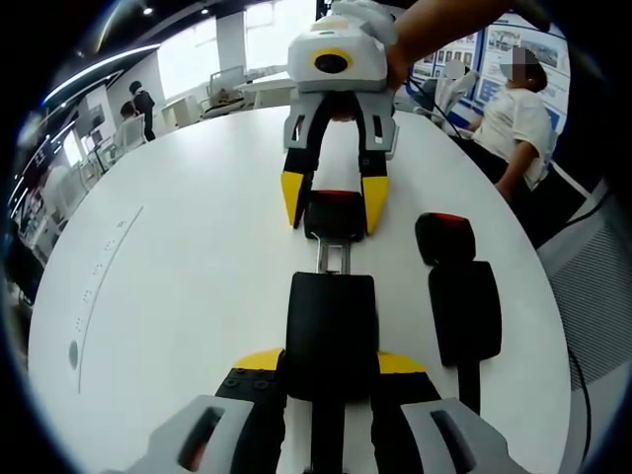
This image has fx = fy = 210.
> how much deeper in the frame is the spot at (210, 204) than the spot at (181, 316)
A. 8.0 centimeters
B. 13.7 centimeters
A
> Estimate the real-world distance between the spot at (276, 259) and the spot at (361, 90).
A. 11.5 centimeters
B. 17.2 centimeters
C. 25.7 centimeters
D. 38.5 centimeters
B
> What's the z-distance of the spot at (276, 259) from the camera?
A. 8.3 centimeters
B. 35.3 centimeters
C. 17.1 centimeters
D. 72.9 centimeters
C
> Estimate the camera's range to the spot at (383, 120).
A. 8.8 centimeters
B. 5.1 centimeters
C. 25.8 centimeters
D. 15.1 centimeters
D
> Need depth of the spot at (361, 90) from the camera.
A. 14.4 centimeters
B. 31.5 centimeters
A
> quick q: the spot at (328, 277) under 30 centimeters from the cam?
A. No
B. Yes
B
